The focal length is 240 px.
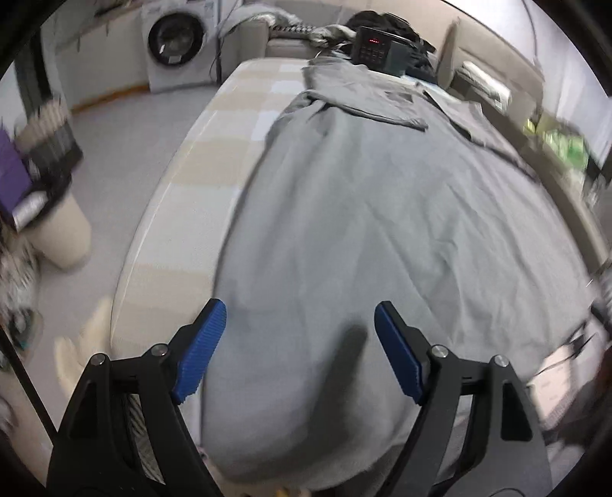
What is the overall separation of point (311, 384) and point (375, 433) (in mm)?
47

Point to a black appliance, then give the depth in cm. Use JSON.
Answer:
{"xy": [377, 44], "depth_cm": 69.8}

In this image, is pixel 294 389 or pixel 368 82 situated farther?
pixel 368 82

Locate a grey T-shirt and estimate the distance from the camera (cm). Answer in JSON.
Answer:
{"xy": [383, 214], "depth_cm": 17.5}

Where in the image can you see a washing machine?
(176, 42)

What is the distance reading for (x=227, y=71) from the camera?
4.272 ft

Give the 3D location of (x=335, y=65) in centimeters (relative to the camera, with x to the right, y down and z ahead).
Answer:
(6.9, -35.8, 38.0)

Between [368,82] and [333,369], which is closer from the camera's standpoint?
[333,369]

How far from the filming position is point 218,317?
10.2cm

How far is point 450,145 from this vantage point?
0.915 feet

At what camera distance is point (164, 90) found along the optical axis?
1356 millimetres

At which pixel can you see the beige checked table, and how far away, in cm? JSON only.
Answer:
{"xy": [191, 168], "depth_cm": 19.3}

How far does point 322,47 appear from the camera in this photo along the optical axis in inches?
43.03

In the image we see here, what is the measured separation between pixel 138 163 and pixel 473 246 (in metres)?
1.264

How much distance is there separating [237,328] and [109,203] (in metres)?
1.057

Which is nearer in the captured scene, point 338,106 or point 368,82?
point 338,106

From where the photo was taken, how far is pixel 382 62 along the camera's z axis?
75.3 cm

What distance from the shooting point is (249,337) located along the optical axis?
0.376 ft

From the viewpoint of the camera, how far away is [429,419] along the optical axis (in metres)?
0.041

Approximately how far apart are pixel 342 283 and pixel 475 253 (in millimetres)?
129

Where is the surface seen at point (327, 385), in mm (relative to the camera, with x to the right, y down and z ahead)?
(13, 75, 104)
